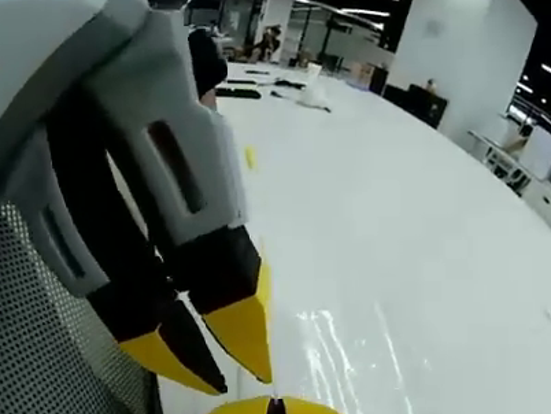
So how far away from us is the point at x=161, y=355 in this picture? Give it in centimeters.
approx. 9.5 centimeters

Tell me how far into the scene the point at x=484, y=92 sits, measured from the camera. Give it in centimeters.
approx. 188.5 centimeters

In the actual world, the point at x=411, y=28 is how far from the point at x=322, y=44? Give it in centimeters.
approx. 313.6 centimeters

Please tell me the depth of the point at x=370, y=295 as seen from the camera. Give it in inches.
approx. 10.9 inches

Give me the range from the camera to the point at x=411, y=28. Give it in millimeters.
approx. 2246 millimeters

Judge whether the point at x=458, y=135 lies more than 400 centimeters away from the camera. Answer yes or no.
no

